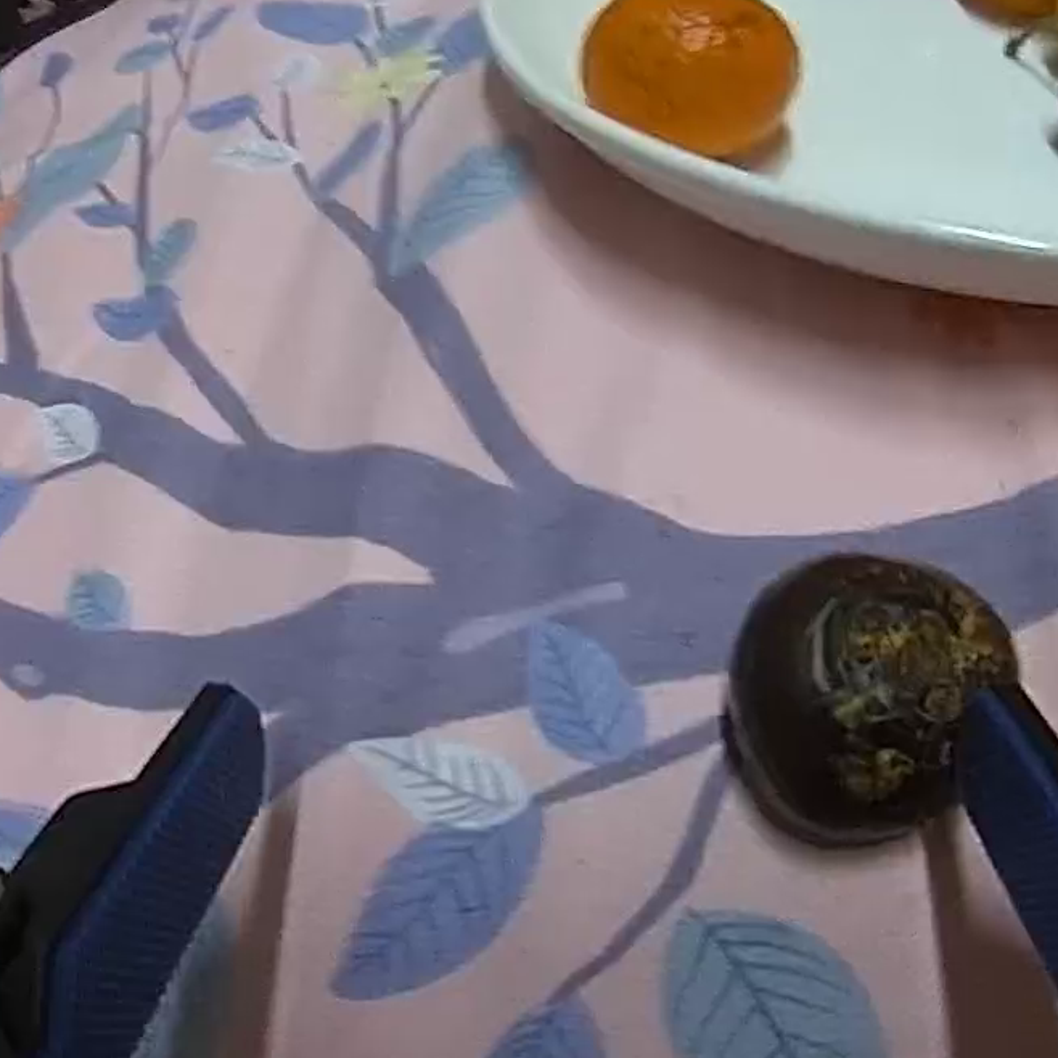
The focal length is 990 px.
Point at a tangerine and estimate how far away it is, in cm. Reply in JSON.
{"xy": [690, 63], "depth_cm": 18.6}
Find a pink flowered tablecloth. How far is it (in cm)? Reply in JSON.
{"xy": [123, 447], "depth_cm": 19.2}
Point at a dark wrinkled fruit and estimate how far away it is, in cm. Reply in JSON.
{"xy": [862, 690], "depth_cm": 11.8}
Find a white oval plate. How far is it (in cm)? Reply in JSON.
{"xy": [928, 177], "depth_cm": 20.1}
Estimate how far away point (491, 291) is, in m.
0.201
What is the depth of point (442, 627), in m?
0.155
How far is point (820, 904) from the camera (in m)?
0.120
